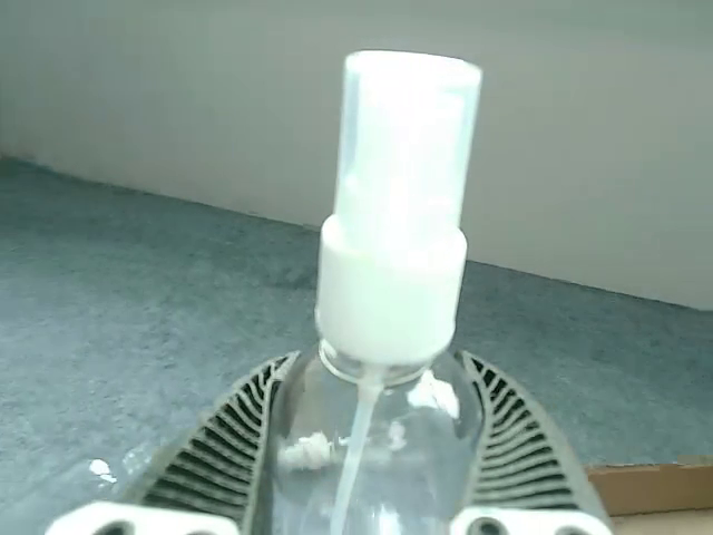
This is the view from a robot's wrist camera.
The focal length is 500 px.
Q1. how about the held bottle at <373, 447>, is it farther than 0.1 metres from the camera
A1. no

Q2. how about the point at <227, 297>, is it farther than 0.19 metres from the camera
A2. yes

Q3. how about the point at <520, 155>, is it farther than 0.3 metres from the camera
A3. yes

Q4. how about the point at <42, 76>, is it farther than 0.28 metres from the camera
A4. yes

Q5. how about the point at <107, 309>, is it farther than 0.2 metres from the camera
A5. yes

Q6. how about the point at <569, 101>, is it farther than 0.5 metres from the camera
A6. no

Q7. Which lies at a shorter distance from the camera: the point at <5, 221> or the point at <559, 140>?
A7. the point at <559, 140>

